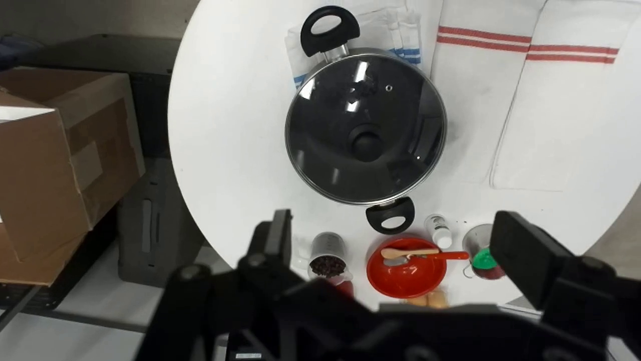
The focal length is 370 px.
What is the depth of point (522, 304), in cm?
87.5
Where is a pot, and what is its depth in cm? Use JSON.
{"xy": [346, 31], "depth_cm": 50.9}
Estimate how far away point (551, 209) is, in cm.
73.9
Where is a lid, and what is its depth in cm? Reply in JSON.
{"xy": [335, 165], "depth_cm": 60.3}
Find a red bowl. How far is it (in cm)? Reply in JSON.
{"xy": [401, 281], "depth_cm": 83.0}
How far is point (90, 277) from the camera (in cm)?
139.8
